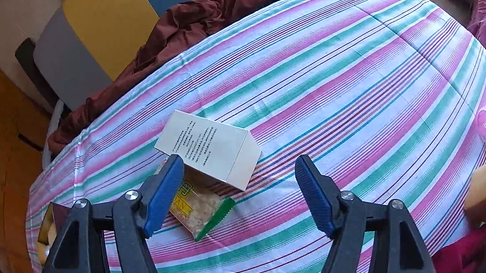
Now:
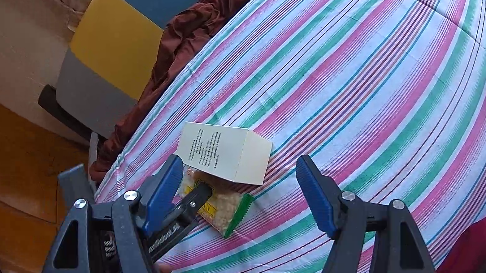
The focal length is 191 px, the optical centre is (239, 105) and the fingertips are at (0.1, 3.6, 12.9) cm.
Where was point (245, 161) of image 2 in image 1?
[238, 163]
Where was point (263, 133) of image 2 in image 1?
[254, 138]
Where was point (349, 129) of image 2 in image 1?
[339, 150]
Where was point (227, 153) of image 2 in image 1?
[220, 151]
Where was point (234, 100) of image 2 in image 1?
[226, 101]
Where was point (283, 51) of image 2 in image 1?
[286, 65]
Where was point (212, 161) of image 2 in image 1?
[202, 157]
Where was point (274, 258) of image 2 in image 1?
[248, 268]
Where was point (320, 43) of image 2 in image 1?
[324, 67]
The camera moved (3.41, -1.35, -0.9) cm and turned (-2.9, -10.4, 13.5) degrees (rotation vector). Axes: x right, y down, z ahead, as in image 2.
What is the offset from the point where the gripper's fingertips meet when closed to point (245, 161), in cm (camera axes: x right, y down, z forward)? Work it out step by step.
Same point in image 1: (238, 163)
Lens distortion: small
Corrected for the turn = (238, 163) rotated by (2.9, 10.4, -13.5) degrees = (285, 148)
Disparity in x = 285 − 245 = 40 px
Pixels from centre = 285 − 239 = 46 px
Depth = (focal length × move right − pixels from centre × move ahead) / disparity = (191 × 3.41 − 46 × (-0.9)) / 40 = (651.31 − (-41.4)) / 40 = 692.71 / 40 = 17.3 cm
Right of the camera ≈ 0.6 cm
Down from the camera ≈ 5.3 cm
From the fingertips = (right, down, depth) − fingertips = (0.6, 5.3, 17.3) − (0.1, 3.6, 12.9) = (0.5, 1.7, 4.4) cm
Is that point where the fingertips would close? no
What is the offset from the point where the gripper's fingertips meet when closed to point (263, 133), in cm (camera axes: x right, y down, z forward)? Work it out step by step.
Same point in image 1: (254, 138)
Lens distortion: small
Corrected for the turn = (254, 138) rotated by (2.9, 10.4, -13.5) degrees = (296, 120)
Disparity in x = 296 − 263 = 33 px
Pixels from centre = 296 − 239 = 57 px
Depth = (focal length × move right − pixels from centre × move ahead) / disparity = (191 × 3.41 − 57 × (-0.9)) / 33 = (651.31 − (-51.3)) / 33 = 702.61 / 33 = 21.3 cm
Right of the camera = (x − centre x) × depth / focal length = (263 − 239) × 21.3 / 191 = 2.7 cm
Down from the camera = (y − centre y) × depth / focal length = (133 − 105) × 21.3 / 191 = 3.1 cm
From the fingertips = (right, down, depth) − fingertips = (2.7, 3.1, 21.3) − (0.1, 3.6, 12.9) = (2.6, -0.5, 8.4) cm
Is that point where the fingertips would close? no
